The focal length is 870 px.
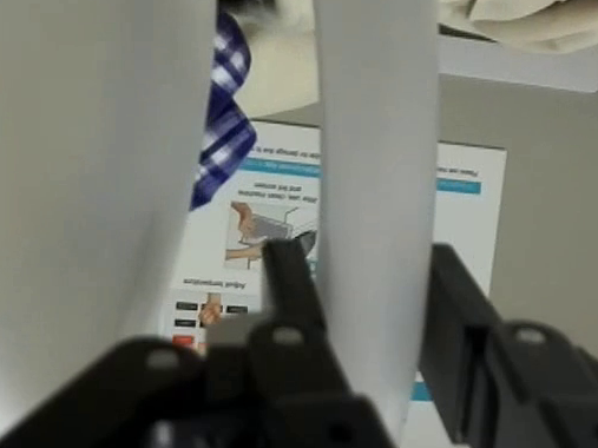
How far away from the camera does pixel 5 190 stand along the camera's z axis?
0.482ft

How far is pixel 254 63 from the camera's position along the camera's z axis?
1.373 ft

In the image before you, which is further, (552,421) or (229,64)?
(229,64)

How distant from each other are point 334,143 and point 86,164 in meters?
0.044

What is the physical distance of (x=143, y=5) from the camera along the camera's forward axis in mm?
148

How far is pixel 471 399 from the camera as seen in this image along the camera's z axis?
140 mm

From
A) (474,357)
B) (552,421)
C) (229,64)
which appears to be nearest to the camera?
(552,421)

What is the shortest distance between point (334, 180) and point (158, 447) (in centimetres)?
6.2

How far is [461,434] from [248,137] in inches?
10.89

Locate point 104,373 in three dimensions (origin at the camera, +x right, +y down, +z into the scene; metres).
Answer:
(-0.026, 0.020, 0.116)

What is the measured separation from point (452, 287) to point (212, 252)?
2.628ft

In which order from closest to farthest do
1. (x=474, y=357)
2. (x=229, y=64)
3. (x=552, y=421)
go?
(x=552, y=421)
(x=474, y=357)
(x=229, y=64)

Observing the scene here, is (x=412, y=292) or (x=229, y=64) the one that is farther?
(x=229, y=64)

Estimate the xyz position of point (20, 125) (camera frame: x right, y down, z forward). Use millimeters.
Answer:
(-48, -17, 145)

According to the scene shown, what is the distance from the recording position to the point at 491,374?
0.128m

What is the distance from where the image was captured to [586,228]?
1065 millimetres

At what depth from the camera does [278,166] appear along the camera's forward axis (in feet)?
3.103

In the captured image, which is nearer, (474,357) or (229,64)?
(474,357)

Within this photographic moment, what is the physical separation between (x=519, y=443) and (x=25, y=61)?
9.7cm

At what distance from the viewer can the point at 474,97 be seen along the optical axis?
99.9 cm

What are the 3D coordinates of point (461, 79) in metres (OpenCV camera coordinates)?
(0.179, -0.162, 0.991)

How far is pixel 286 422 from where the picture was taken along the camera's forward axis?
0.331 ft

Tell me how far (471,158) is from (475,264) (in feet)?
0.408
